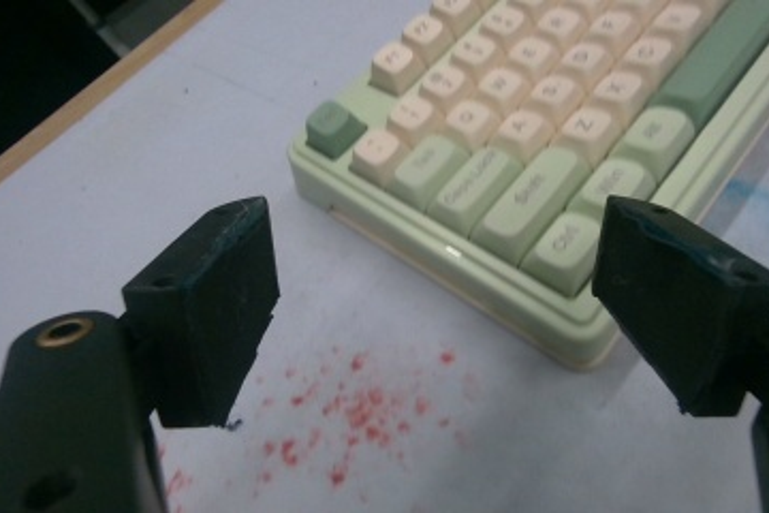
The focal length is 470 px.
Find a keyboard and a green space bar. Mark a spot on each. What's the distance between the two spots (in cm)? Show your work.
Keyboard: pixel (532, 105), depth ≈ 16.1 cm
Green space bar: pixel (697, 88), depth ≈ 14.5 cm
Offset in the image plane ≈ 4.8 cm
Depth offset = 16.1 - 14.5 = 1.6 cm
Straight-line distance = √(offset in the image plane² + depth offset²) = √(4.8² + 1.6²) = 5.1 cm
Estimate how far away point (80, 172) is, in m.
0.29
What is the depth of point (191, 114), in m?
0.29
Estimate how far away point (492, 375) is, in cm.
14.6
